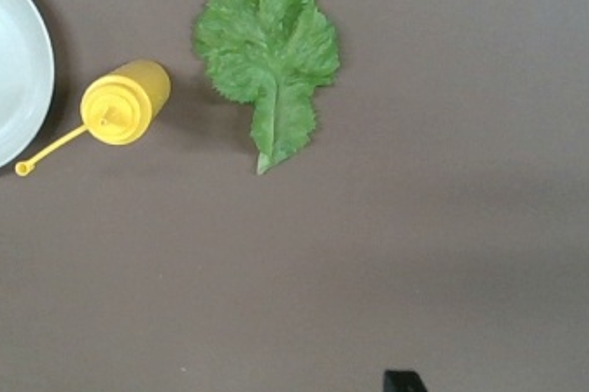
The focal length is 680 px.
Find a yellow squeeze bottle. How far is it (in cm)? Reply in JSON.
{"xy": [121, 103], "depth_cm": 43.8}
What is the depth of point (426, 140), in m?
0.590
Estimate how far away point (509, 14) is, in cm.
56.6
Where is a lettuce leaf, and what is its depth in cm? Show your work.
Pixel: (264, 40)
Opposite edges: (220, 92), (334, 33)
Apparent size = √((334 - 220)² + (92 - 33)²) = 128 px
True size ≈ 10.7 cm
Depth = focal length × true size / apparent size = 680 × 10.7 / 128 = 56.8 cm
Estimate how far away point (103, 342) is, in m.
0.639
